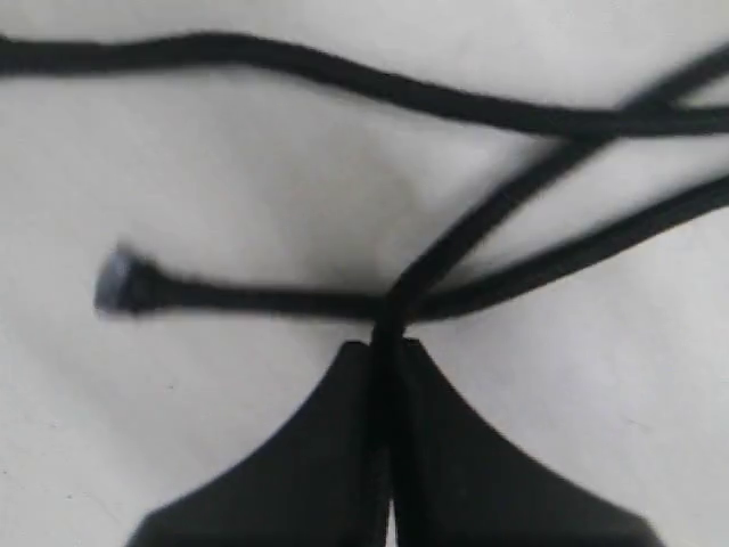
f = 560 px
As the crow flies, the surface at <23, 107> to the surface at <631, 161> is 14.2 cm.
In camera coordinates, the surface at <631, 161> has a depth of 13.2 cm.
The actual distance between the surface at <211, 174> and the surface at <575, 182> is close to 8.7 cm.
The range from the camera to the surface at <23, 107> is 13.1 cm.
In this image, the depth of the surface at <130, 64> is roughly 12.6 cm.
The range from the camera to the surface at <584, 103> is 12.9 cm.
